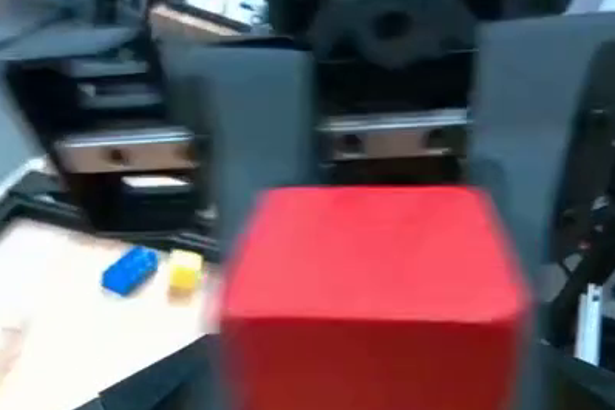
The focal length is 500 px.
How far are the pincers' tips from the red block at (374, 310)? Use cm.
4.6

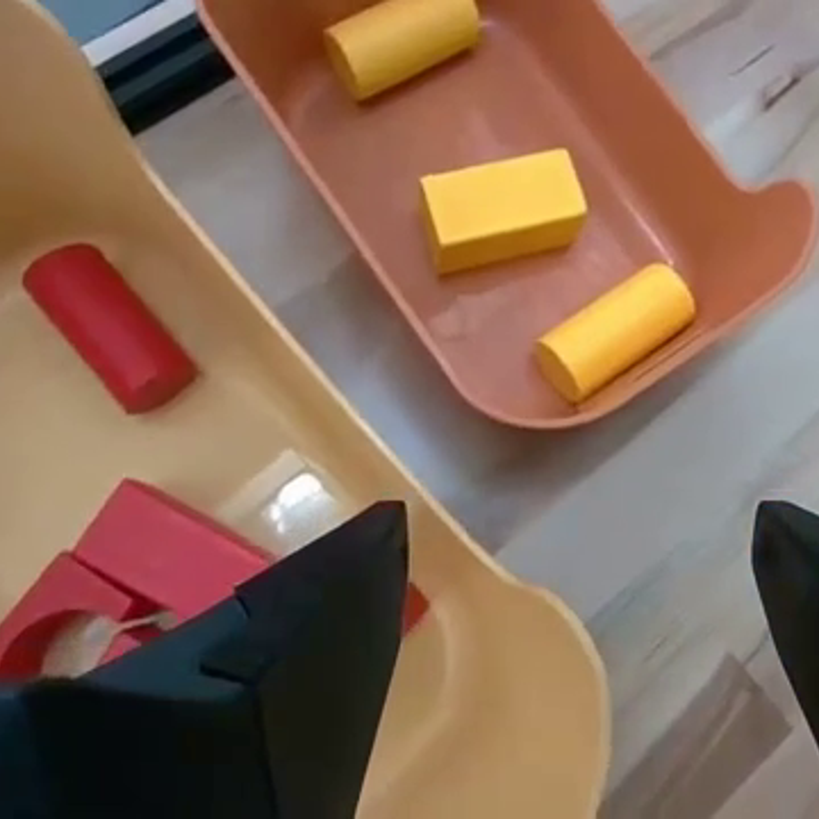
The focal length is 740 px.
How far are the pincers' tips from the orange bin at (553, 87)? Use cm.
27.0

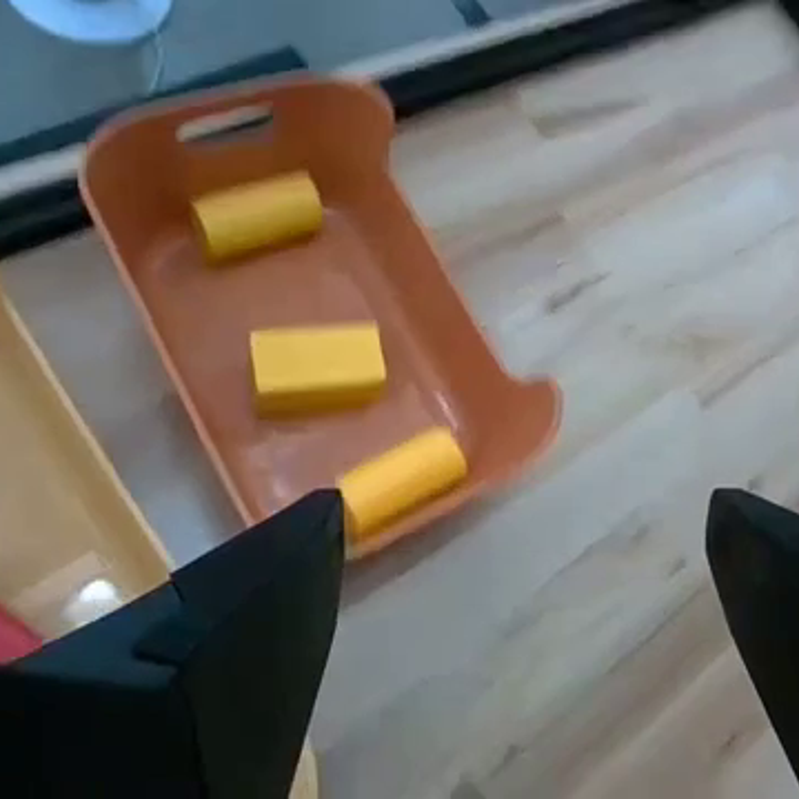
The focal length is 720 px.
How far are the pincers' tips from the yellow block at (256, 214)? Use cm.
29.0

